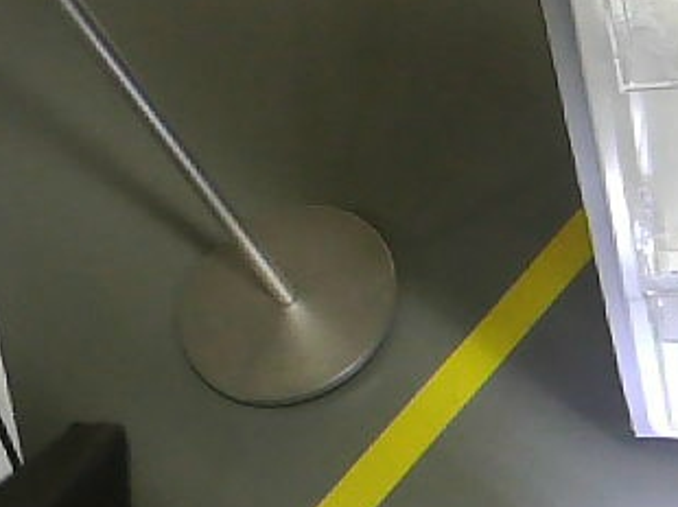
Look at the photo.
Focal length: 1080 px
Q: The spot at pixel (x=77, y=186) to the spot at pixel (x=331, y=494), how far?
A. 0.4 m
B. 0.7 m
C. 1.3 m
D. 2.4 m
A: B. 0.7 m
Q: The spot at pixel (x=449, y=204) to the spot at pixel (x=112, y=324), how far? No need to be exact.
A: 0.5 m.
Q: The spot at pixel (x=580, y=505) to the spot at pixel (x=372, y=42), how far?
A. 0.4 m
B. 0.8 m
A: B. 0.8 m
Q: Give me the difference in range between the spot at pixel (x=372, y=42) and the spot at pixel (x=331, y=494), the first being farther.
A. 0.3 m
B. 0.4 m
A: B. 0.4 m
